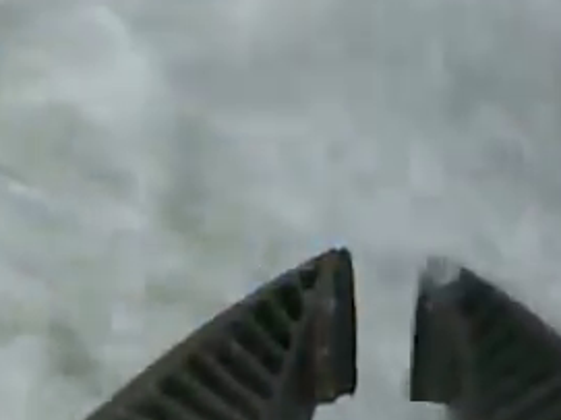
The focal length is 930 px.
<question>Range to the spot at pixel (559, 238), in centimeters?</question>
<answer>~20.1 centimeters</answer>
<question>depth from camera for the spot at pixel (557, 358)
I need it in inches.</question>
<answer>~4.2 inches</answer>
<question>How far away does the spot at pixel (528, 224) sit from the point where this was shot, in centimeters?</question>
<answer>~20.1 centimeters</answer>
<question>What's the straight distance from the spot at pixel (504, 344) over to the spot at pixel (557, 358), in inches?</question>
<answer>~0.3 inches</answer>
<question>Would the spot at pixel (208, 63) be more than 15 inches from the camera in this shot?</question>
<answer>no</answer>
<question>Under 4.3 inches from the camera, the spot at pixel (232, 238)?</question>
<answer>no</answer>
